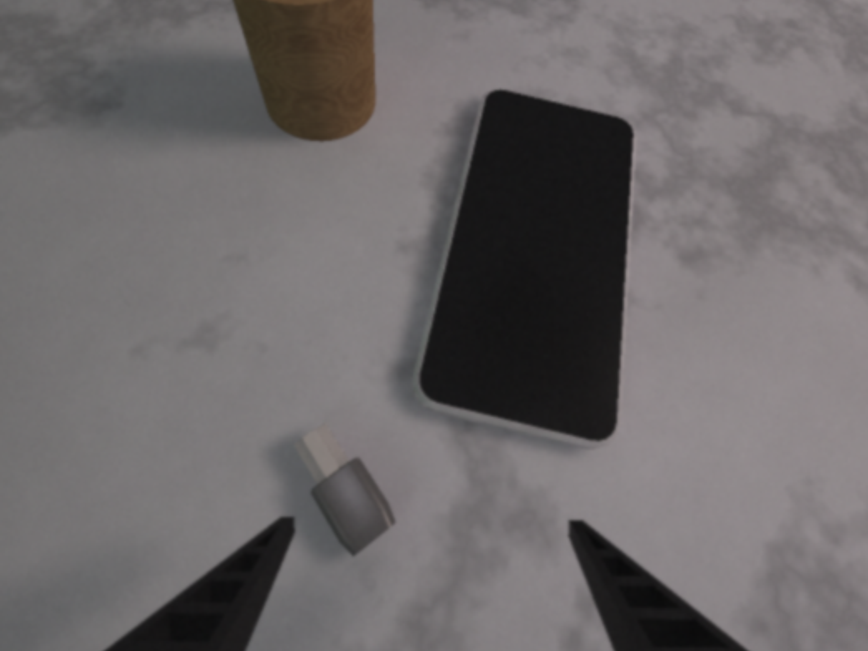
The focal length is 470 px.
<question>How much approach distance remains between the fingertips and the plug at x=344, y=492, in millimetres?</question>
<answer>28 millimetres</answer>
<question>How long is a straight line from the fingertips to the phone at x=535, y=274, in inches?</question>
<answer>4.1 inches</answer>
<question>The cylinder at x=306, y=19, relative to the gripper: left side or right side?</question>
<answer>left</answer>
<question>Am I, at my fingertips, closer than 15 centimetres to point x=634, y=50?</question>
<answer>no</answer>
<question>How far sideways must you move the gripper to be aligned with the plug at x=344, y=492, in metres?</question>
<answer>0.027 metres left</answer>
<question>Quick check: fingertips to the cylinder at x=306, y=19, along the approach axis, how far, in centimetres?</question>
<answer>6.0 centimetres</answer>
